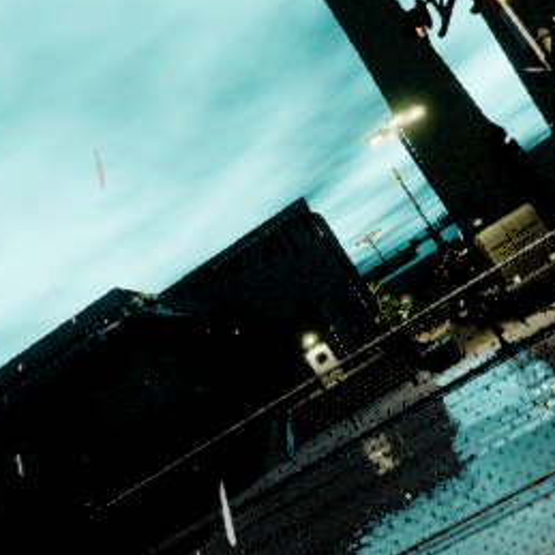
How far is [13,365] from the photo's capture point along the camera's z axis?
30.5 metres

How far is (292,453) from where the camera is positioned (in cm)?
3108

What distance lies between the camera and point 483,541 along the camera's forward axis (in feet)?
29.1

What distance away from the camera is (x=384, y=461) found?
19095 mm

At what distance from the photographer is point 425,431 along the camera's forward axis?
20.0 meters

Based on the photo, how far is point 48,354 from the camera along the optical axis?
101 ft

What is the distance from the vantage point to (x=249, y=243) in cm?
6082

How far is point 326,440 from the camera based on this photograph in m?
29.2
